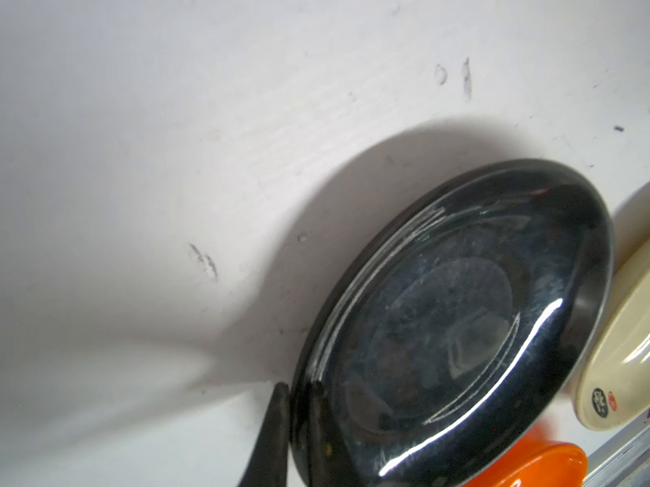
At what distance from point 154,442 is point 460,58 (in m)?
0.15

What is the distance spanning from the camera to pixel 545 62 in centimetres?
9.9

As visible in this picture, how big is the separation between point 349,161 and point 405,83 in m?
0.03

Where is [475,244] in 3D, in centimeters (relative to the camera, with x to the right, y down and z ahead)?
(5.6, 0.0, 10.9)

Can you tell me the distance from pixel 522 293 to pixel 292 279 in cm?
10.8

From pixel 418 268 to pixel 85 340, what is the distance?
0.11 m

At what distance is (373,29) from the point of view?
0.07 metres

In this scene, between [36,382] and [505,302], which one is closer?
[36,382]

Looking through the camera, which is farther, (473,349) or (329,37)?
(473,349)

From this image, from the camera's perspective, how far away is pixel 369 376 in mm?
115

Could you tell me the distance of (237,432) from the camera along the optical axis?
0.340 ft

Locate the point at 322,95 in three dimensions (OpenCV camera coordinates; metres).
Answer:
(-0.001, -0.037, 0.073)

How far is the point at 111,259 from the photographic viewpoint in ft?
0.22

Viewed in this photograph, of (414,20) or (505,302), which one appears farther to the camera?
(505,302)

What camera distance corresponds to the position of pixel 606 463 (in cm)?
31.1

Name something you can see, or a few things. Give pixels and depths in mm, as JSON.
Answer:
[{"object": "black plate", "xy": [458, 329], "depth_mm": 126}]

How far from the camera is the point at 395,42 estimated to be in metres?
0.08

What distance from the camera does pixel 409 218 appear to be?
0.284 ft
